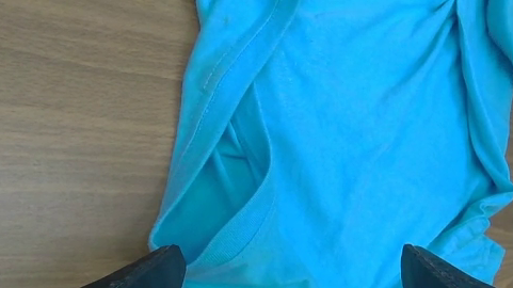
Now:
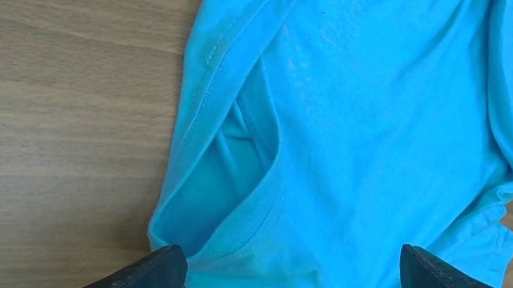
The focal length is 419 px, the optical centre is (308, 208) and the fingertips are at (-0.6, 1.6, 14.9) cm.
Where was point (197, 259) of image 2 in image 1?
[194, 267]
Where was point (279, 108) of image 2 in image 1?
[271, 128]
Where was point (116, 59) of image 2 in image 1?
[121, 85]
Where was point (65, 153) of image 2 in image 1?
[73, 171]
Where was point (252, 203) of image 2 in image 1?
[245, 215]
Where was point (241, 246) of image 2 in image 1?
[235, 255]
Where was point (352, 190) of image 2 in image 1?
[341, 204]
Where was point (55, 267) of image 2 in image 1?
[62, 277]
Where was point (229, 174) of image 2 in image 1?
[225, 189]
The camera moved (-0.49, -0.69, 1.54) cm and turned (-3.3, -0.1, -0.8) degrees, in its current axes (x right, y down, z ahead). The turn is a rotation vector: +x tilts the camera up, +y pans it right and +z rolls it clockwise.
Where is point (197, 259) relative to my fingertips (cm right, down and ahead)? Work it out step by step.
In image 1: (194, 267)
Lens distortion: small
With the camera's turn undone = (194, 267) rotated by (3.3, 0.1, 0.8) degrees = (195, 241)
Disparity in y = 241 - 259 = -18 px
Pixels from centre = 241 - 208 = 33 px
Depth = (focal length * move down - pixels from centre * move ahead) / disparity = (419 * (-0.69) - 33 * 1.54) / (-18) = (-289.11 - 50.82) / (-18) = -339.93 / (-18) = 18.9 cm
Right of the camera = (x - centre x) * depth / focal length = (197 - 308) * 18.9 / 419 = -5.0 cm
Down from the camera = (y - centre y) * depth / focal length = (259 - 208) * 18.9 / 419 = 2.3 cm
From the fingertips = (right, down, depth) - fingertips = (-5.0, 2.3, 18.9) - (-0.6, 1.6, 14.9) = (-4.4, 0.7, 4.0) cm
Between the fingers? no
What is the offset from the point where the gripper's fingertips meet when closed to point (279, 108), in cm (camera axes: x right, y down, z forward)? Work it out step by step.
In image 1: (271, 128)
Lens distortion: small
With the camera's turn undone = (271, 128) rotated by (3.3, 0.1, 0.8) degrees = (273, 102)
Disparity in x = 273 - 279 = -6 px, too small to triangulate
Depth by eye ~ 23.6 cm
Right of the camera = (x - centre x) * depth / focal length = (279 - 308) * 23.6 / 419 = -1.6 cm
Down from the camera = (y - centre y) * depth / focal length = (108 - 208) * 23.6 / 419 = -5.6 cm
From the fingertips = (right, down, depth) - fingertips = (-1.6, -5.6, 23.6) - (-0.6, 1.6, 14.9) = (-1.0, -7.2, 8.7) cm
Between the fingers? no
